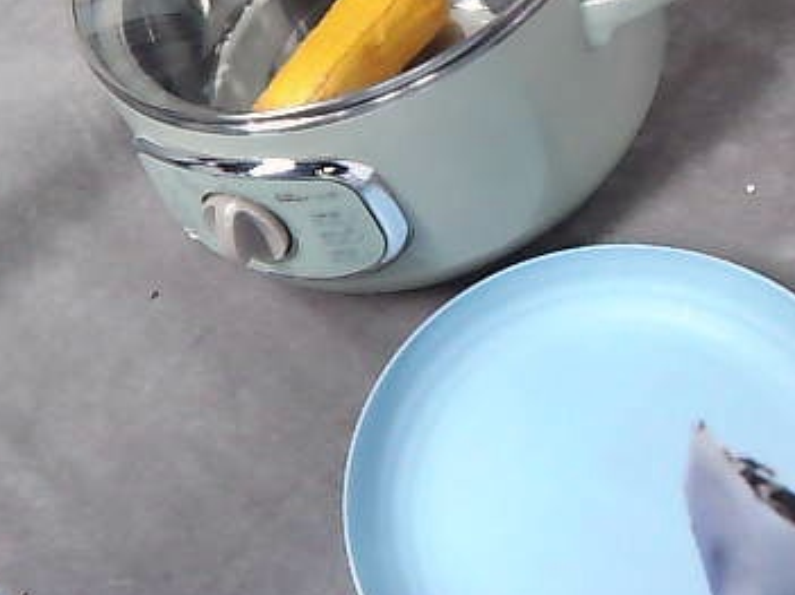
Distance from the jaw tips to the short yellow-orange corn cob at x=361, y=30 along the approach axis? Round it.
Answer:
35 cm
